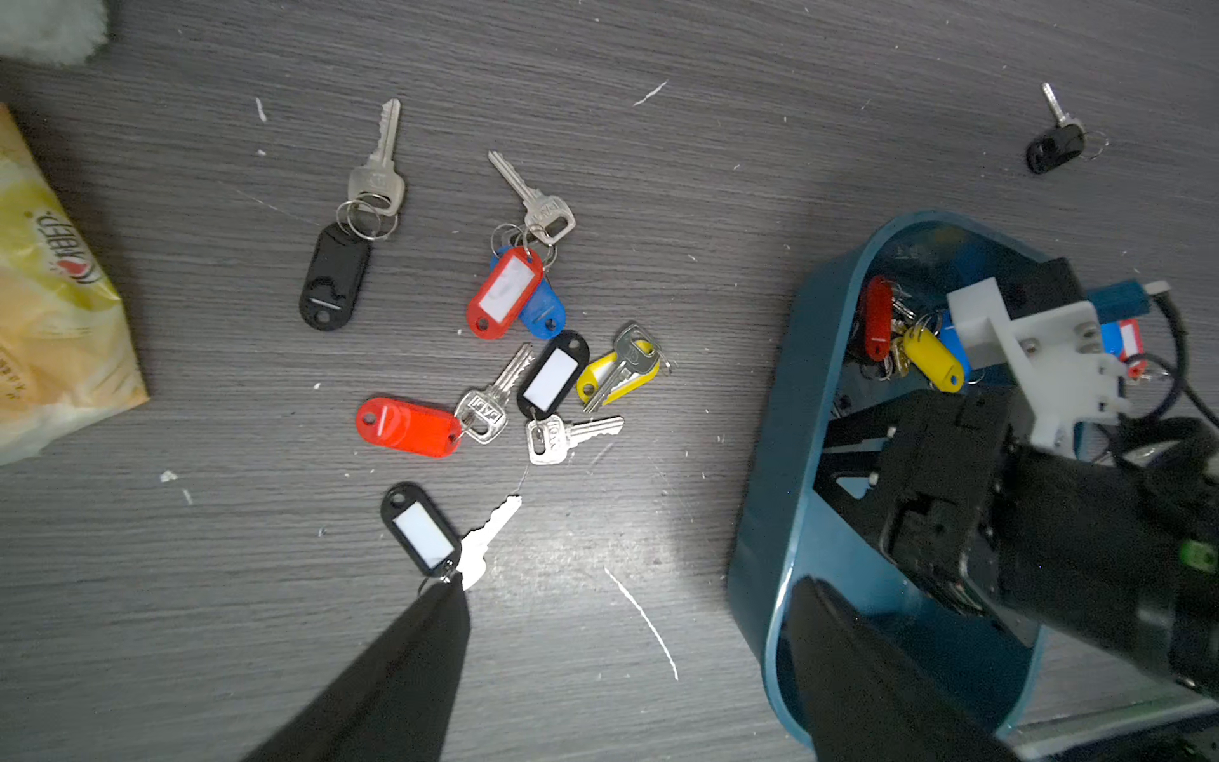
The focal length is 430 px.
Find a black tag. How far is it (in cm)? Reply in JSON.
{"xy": [340, 252], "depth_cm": 20.0}
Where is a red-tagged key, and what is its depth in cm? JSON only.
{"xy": [510, 287], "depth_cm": 21.1}
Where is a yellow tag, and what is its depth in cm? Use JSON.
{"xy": [599, 369], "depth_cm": 23.0}
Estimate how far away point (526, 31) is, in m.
0.219
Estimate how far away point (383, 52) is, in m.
0.204
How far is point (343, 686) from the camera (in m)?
0.064
